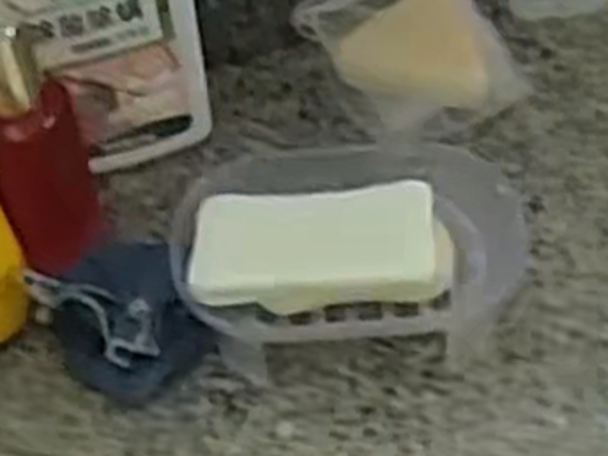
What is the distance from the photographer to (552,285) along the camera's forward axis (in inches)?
24.23

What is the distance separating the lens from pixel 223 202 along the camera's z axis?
0.585m

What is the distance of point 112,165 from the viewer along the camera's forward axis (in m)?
0.665

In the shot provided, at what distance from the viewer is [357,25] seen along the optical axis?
0.686 meters

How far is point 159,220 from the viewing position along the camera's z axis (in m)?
0.665

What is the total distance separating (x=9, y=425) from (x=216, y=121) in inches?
7.67

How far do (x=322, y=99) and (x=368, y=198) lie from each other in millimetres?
126

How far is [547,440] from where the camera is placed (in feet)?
1.867

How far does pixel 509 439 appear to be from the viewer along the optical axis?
22.46 inches

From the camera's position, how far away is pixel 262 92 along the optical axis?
704 mm

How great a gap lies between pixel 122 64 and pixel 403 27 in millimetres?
156

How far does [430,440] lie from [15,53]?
0.241m

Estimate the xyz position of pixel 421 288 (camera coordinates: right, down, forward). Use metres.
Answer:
(0.051, 0.026, 0.565)

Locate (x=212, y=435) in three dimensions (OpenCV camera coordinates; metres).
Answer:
(-0.039, 0.090, 0.581)

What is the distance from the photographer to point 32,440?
585 mm

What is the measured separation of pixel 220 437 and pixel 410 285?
10.7cm

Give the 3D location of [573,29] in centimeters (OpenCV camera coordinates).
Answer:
(15.0, -11.1, 71.9)
